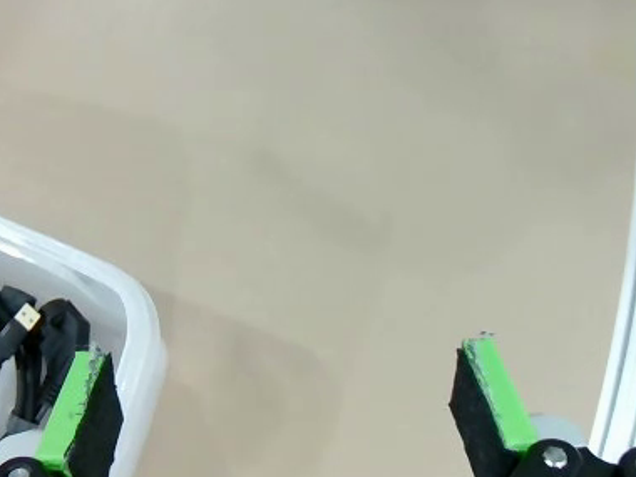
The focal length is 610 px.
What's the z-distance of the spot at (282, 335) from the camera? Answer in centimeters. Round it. 39 cm.
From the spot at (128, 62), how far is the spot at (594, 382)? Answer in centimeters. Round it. 42 cm.
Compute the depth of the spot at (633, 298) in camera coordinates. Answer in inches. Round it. 21 in.
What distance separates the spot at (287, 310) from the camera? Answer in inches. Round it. 15 in.
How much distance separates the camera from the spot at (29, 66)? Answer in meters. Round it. 0.46 m.
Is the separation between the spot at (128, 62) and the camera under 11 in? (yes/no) No.
